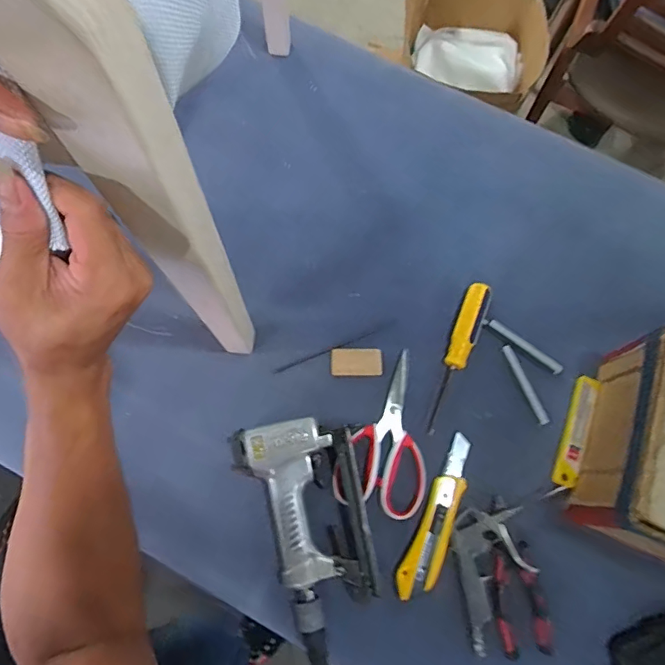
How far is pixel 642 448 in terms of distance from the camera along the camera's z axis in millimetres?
480

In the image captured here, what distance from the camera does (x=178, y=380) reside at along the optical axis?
594 millimetres

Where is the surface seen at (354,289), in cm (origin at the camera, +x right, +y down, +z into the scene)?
(2.8, -5.6, 63.4)

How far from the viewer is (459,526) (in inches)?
21.76

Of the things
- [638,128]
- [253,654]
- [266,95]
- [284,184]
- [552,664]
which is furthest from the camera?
[638,128]

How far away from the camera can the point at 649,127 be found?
4.262 feet

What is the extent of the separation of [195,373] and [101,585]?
293 mm

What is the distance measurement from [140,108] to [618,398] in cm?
56.3

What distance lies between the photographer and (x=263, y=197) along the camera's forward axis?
0.65 metres

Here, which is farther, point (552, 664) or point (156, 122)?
point (552, 664)

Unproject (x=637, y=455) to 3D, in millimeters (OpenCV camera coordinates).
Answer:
(296, 120, 482)

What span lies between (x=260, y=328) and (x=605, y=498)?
42.4 cm

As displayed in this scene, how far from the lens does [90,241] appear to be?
0.795 ft

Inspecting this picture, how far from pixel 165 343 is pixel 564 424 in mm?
495

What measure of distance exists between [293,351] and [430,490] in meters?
0.23

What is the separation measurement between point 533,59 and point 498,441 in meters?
1.17

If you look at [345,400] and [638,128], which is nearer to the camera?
[345,400]

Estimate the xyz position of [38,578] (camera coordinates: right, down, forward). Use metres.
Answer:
(-0.192, 0.161, 0.326)

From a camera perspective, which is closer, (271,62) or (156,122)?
(156,122)

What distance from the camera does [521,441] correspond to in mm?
596

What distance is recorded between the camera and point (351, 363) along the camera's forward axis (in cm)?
60.7

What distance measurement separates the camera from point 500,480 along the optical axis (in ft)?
1.90

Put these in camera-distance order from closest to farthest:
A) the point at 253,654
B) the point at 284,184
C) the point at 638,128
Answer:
the point at 284,184 → the point at 253,654 → the point at 638,128
